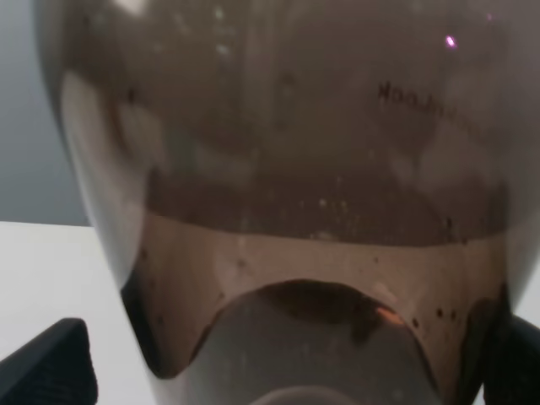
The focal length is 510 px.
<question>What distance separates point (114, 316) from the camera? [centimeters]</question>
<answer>Its depth is about 26.1cm.</answer>
